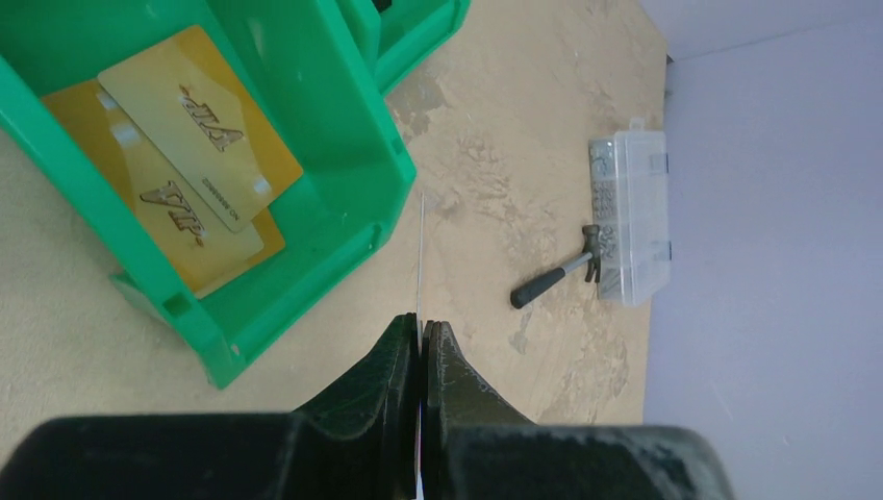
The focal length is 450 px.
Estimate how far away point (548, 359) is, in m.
0.466
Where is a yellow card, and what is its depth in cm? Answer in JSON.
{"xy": [176, 88], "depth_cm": 20.3}
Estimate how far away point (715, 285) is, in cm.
67.3
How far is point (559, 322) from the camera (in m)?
0.483
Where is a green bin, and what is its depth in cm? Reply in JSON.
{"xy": [320, 54], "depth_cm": 19.3}
